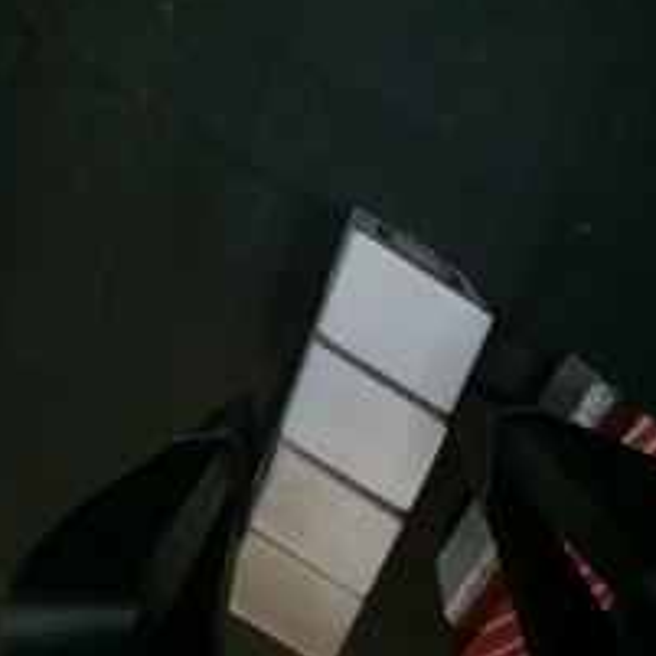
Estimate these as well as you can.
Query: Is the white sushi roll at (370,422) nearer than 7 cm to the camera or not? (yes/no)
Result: no
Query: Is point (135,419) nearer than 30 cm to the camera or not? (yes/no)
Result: yes
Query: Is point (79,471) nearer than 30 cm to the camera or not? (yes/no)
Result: yes
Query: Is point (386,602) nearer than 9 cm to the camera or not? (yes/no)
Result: no
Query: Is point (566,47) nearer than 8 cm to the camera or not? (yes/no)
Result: no
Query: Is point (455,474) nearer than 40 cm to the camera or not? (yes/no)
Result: yes
